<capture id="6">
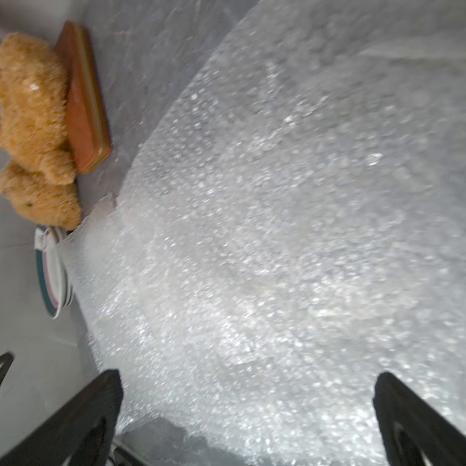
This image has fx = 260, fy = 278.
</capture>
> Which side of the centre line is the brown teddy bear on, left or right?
Left
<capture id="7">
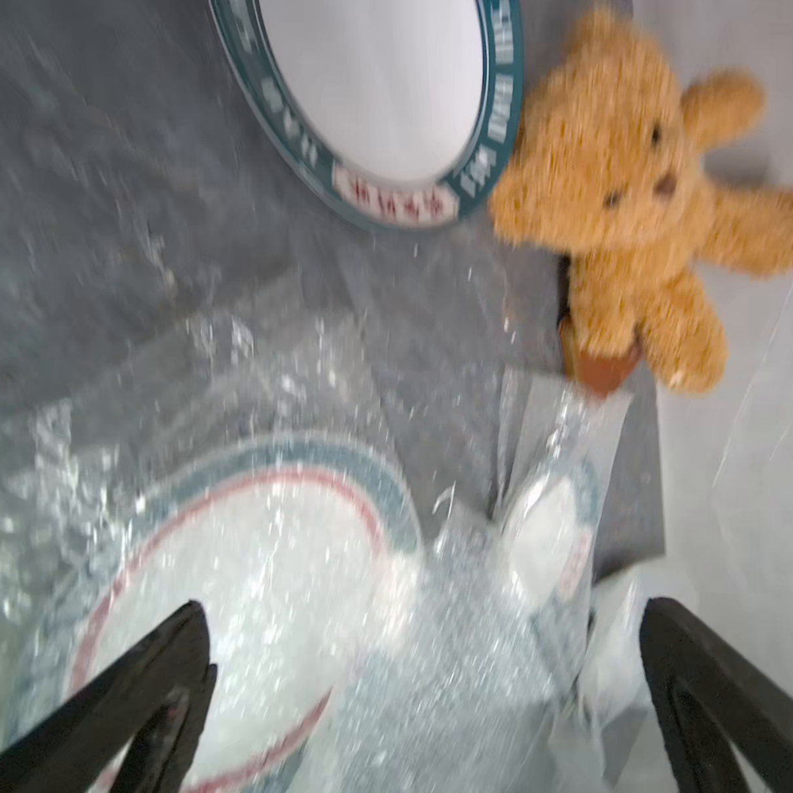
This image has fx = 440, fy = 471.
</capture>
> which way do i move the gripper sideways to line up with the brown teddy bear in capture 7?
Right
